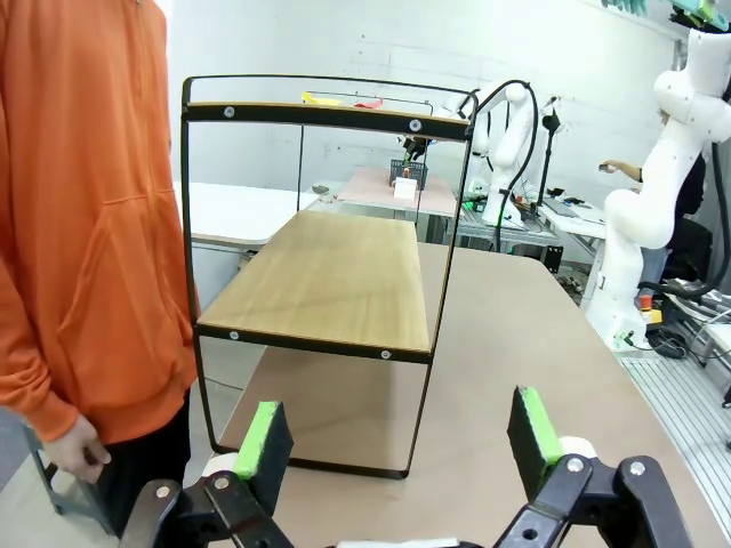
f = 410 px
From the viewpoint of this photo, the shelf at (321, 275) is 0.44 metres away.
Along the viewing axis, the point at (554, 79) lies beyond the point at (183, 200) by 2.76 metres.
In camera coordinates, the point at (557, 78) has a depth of 3.04 metres.
